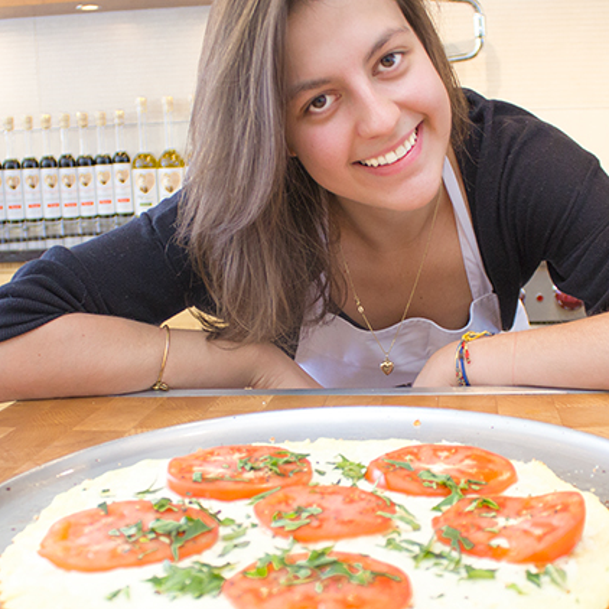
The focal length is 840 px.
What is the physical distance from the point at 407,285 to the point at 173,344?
51cm

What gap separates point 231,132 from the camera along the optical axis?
1.17m

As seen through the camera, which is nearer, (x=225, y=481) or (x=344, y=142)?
(x=225, y=481)

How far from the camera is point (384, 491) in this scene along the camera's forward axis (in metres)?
0.76

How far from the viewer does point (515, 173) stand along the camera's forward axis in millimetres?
1341

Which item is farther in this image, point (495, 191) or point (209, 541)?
point (495, 191)

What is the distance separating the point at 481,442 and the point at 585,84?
230 cm

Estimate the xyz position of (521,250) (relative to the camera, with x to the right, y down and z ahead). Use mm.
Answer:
(372, -93, 1422)

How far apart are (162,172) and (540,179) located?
165cm

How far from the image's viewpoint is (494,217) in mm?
1383

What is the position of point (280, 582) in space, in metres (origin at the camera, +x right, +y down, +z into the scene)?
(-0.02, 0.19, 0.57)

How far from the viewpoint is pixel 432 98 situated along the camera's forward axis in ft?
3.93

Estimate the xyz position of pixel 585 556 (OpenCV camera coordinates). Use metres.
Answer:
(0.20, 0.18, 0.60)

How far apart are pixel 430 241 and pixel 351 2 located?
0.52 meters

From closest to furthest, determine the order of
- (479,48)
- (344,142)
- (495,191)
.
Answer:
(344,142), (495,191), (479,48)

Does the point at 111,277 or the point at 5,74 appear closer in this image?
the point at 111,277

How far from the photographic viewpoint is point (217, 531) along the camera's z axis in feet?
2.24

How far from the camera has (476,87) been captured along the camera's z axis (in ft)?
9.46

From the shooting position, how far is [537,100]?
2.86 meters

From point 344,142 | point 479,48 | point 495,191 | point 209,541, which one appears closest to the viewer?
point 209,541

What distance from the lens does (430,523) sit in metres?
0.69

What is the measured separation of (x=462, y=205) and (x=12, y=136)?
2.12 m

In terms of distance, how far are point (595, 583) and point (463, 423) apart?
14.0 inches
